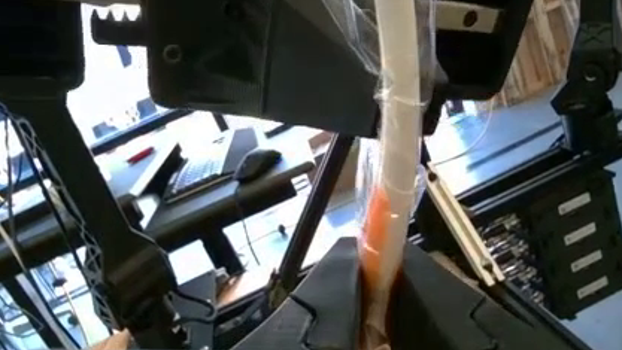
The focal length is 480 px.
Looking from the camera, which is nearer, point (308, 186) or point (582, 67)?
point (582, 67)

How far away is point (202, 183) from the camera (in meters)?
1.01

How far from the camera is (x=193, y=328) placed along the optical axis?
1.975 feet

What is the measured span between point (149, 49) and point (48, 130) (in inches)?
16.00

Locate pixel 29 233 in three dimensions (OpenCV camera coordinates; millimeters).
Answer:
(-528, 109, 912)

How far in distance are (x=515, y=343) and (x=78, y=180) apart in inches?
20.03

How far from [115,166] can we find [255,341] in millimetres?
1185

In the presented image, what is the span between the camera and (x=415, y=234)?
2.004 feet

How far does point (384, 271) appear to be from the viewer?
0.09 meters

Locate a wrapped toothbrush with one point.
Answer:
[387, 125]

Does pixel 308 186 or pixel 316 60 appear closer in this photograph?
pixel 316 60

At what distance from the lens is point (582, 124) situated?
60.5 centimetres

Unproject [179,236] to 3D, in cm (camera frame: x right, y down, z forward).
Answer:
(-24.3, 11.3, 90.1)

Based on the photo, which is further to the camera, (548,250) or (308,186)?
(308,186)

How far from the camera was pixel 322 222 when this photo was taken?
61.8 centimetres

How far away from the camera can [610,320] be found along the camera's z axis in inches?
55.10

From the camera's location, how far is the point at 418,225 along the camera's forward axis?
0.60m

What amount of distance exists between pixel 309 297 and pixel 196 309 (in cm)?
61.1
